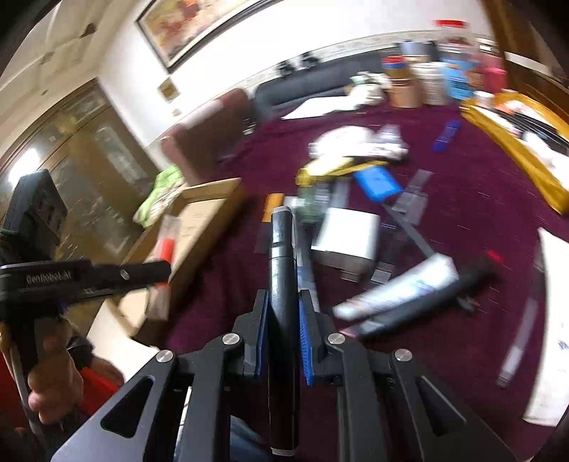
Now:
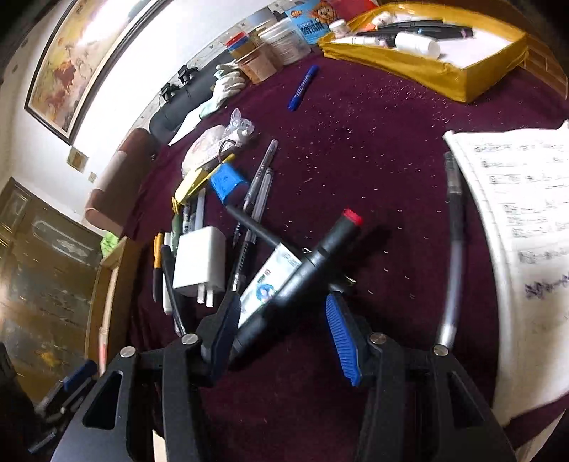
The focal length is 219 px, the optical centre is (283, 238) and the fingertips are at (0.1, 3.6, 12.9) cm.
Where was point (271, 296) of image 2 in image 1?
[428, 291]
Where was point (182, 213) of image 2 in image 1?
[314, 187]
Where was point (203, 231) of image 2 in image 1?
[363, 214]
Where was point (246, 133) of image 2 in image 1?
[405, 151]
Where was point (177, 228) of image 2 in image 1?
[310, 198]
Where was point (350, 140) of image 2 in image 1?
[480, 201]
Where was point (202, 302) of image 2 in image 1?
[345, 272]
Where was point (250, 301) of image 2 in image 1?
[404, 289]
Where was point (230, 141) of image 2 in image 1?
[387, 150]
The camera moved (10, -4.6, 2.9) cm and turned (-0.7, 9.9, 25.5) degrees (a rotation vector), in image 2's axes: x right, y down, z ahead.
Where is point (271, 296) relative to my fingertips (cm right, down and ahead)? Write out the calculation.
Match in image 1: (428, 291)
Lens distortion: too large to triangulate
Depth ≈ 13.4 cm
Right of the camera = (x − centre x) × depth / focal length = (271 − 283) × 13.4 / 219 = -0.7 cm
Down from the camera = (y − centre y) × depth / focal length = (296 − 238) × 13.4 / 219 = 3.5 cm
Offset = (right, down, depth) − fingertips = (-0.7, 3.5, 13.4) − (0.1, 3.6, 12.9) = (-0.8, -0.1, 0.5) cm
Between the fingers? yes
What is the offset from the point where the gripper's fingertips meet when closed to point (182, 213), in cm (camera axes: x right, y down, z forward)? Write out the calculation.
Match in image 1: (314, 187)
Lens distortion: too large to triangulate
Depth ≈ 28.7 cm
Right of the camera ≈ -14.4 cm
Down from the camera ≈ -3.6 cm
Offset = (right, down, depth) − fingertips = (-14.4, -3.6, 28.7) − (0.1, 3.6, 12.9) = (-14.5, -7.2, 15.8) cm
Between the fingers? no
